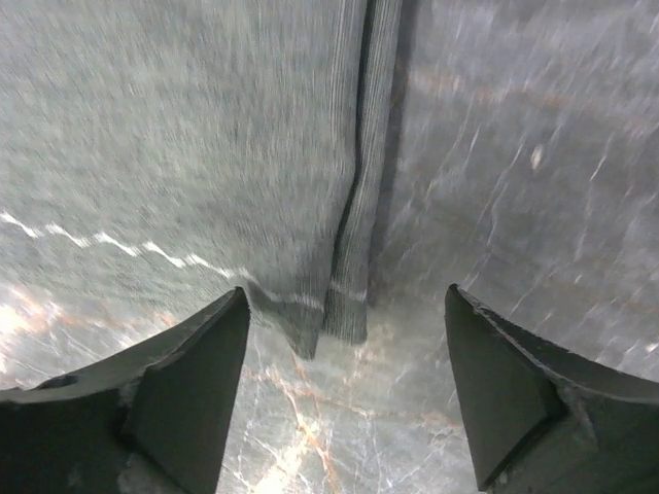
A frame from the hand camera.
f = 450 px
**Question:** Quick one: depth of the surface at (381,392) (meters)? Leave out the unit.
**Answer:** 0.18

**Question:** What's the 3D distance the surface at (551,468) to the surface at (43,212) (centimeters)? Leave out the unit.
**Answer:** 20

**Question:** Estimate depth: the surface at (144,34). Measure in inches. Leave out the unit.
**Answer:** 6

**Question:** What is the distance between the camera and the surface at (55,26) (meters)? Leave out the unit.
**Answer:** 0.17

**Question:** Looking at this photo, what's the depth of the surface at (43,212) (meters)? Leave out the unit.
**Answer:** 0.19

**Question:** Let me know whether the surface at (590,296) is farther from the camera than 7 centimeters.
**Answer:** yes

